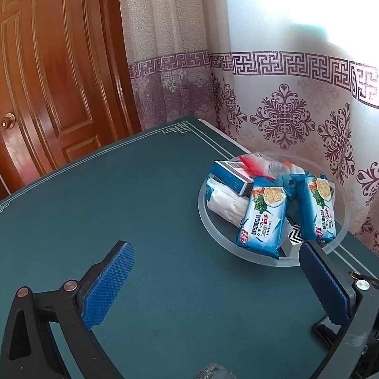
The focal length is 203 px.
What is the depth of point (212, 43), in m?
0.467
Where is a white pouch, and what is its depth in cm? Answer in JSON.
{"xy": [226, 203], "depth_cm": 26.5}
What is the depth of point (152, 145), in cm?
49.9
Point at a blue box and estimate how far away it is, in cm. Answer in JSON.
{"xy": [231, 178], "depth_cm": 27.1}
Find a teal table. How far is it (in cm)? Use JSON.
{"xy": [102, 215], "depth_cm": 32.1}
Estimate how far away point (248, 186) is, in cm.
26.3
